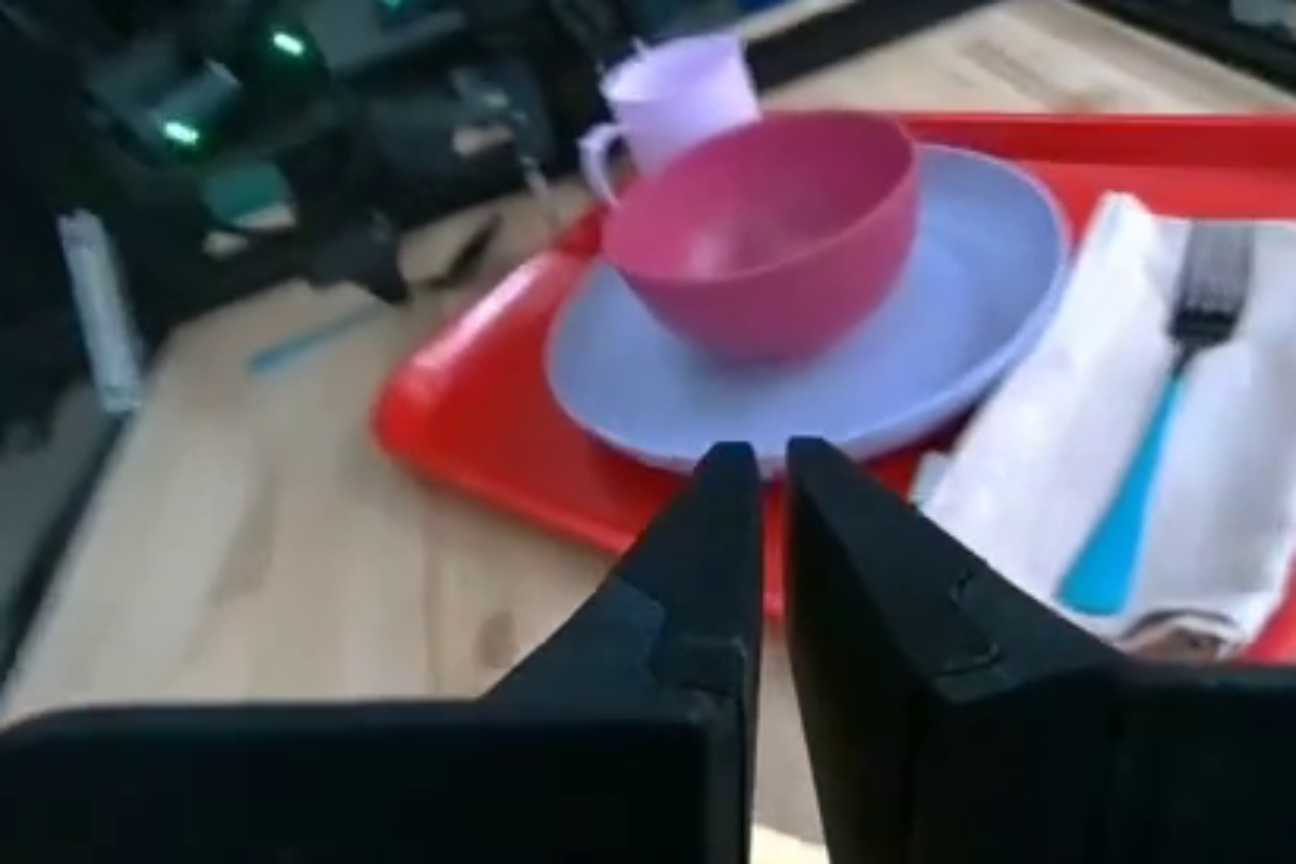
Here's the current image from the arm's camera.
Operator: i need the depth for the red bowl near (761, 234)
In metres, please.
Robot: about 0.535 m
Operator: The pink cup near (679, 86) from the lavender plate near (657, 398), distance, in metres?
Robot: about 0.213 m
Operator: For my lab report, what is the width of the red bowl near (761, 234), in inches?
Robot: about 5.5 in
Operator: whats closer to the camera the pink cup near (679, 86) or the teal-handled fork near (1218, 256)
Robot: the teal-handled fork
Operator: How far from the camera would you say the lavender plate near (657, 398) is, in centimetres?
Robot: about 49.0 cm
